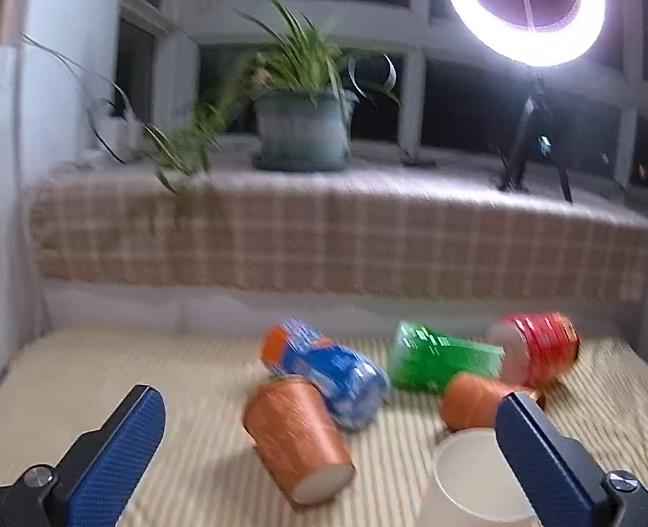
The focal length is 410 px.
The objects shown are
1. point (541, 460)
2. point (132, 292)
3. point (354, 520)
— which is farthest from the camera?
point (132, 292)

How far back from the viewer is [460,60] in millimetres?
1123

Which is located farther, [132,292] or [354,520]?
[132,292]

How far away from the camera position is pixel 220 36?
1053 mm

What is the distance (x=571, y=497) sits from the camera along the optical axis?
63 millimetres

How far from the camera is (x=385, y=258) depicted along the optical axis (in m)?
0.498

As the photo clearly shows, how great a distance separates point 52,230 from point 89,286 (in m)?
0.094

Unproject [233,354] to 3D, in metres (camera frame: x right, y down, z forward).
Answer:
(-0.109, 0.109, 0.473)

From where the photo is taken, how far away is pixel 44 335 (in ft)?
1.616

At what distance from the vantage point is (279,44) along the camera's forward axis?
542mm

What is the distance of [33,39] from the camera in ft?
1.294

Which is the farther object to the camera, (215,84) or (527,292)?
(215,84)

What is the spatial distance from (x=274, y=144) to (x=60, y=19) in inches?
16.09

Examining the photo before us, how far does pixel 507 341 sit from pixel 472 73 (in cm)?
105.3

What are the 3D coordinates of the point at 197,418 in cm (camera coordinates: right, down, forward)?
(-12.2, 14.7, 35.8)

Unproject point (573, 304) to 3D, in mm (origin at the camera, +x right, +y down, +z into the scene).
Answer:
(383, 60, 541)

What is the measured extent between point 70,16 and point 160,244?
425mm

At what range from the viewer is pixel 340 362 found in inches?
14.14

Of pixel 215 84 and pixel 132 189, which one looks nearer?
pixel 132 189

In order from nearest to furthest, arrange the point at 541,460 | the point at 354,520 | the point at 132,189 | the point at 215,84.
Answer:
the point at 541,460 → the point at 354,520 → the point at 132,189 → the point at 215,84

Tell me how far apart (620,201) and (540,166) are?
400mm

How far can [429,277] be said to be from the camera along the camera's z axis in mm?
508

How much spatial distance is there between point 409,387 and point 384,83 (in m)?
1.014
